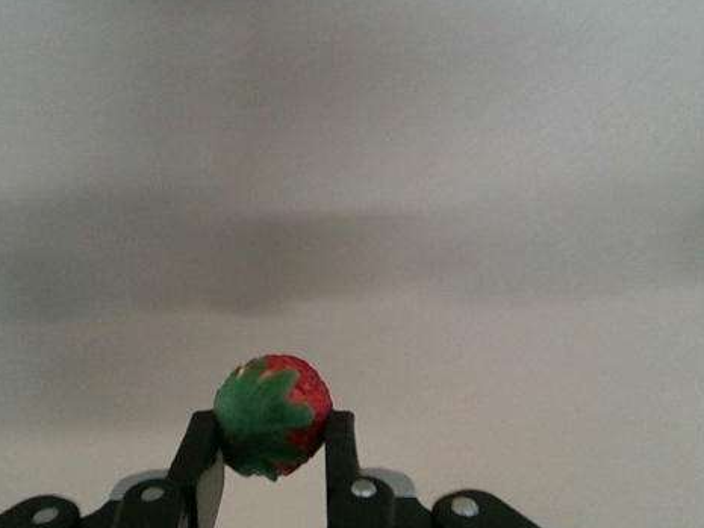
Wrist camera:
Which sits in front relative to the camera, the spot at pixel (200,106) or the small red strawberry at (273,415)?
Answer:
The small red strawberry at (273,415).
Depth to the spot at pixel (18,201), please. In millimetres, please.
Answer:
219 millimetres.
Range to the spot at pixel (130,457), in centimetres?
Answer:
29.6 centimetres.
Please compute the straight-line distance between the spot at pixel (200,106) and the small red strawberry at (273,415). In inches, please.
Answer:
4.3 inches.
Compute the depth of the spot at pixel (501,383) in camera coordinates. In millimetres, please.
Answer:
264 millimetres.
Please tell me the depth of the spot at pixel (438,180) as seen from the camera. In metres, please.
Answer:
0.213 metres.
